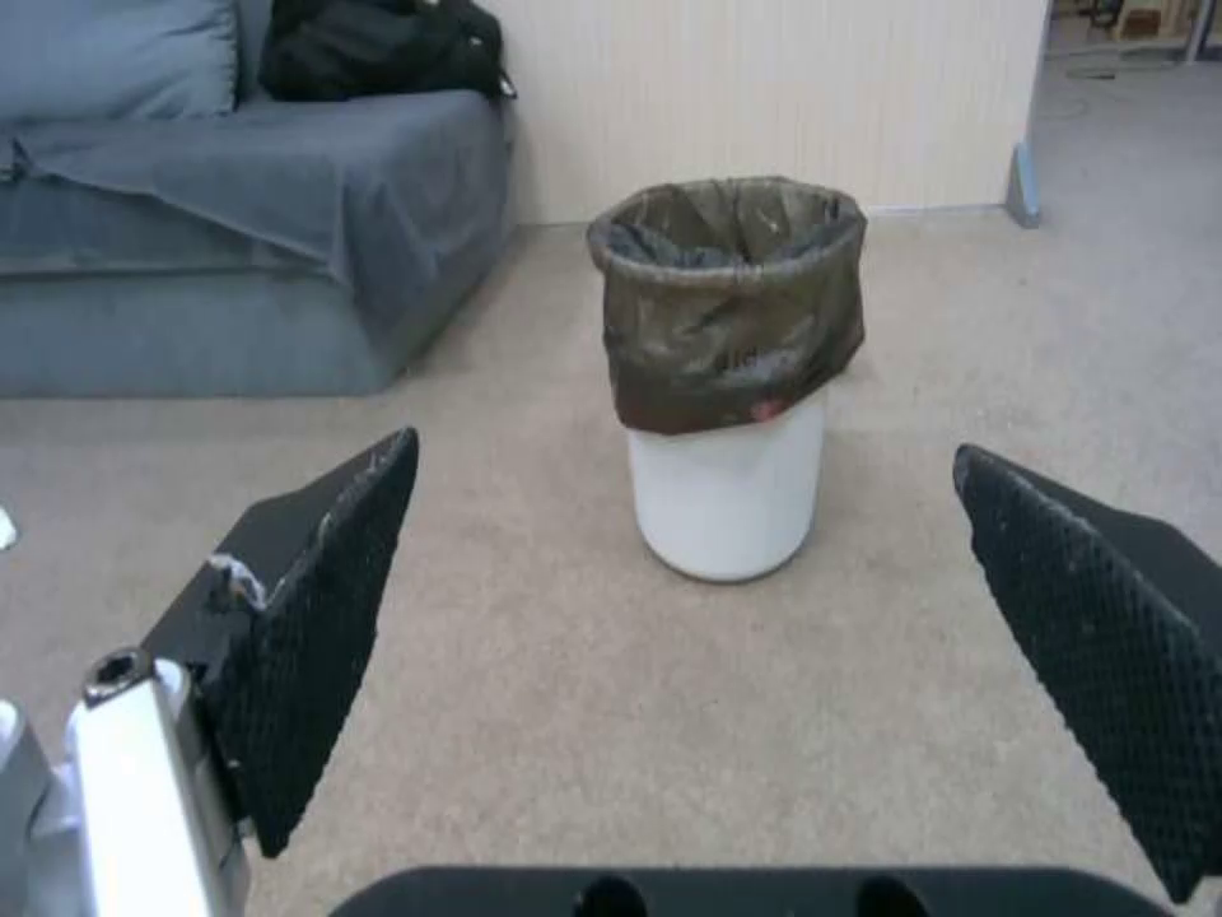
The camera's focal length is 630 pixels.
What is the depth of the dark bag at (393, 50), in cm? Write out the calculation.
Real size ≈ 52.8 cm
Edge pixels: (264, 50), (502, 50)
Apparent size = 502 - 264 = 238 px
Depth = focal length * real size / apparent size = 630 * 52.8 / 238 = 139.8 cm
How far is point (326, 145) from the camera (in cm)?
87.4
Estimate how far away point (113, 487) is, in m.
0.869
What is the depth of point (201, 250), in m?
0.927
